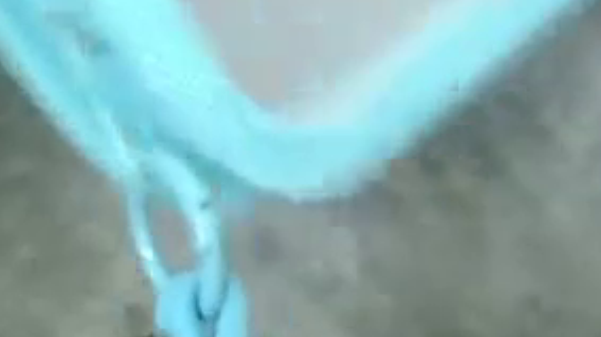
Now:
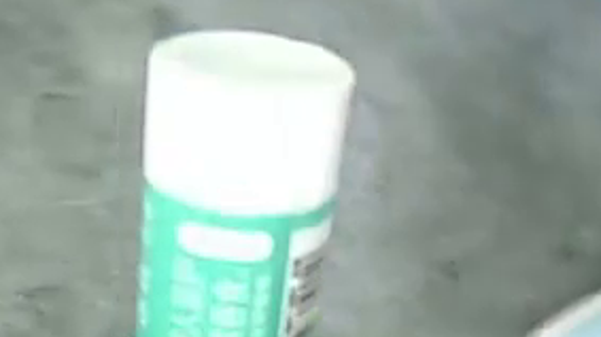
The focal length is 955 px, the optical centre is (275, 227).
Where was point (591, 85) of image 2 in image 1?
[498, 319]
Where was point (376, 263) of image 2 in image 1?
out of view
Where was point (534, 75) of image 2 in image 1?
[450, 316]
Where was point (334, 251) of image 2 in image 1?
out of view
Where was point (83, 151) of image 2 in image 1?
out of view
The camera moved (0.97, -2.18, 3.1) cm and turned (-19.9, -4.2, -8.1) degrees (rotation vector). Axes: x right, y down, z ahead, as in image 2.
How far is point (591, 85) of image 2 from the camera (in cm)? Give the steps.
Match in image 1: (498, 319)
Lens distortion: small
Corrected for the turn = (498, 319) rotated by (19.9, 4.2, 8.1) degrees = (588, 19)
Disparity in y = 19 - 85 = -66 px
Pixels from centre = 19 - 227 = -208 px
Depth = (focal length * move down - pixels from centre * move ahead) / disparity = (955 * (-2.18) - (-208) * 3.1) / (-66) = (-2081.9 - (-644.8)) / (-66) = -1437.1 / (-66) = 21.8 cm
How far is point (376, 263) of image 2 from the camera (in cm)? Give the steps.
Match in image 1: out of view, so can't triangulate
Depth: about 22.6 cm
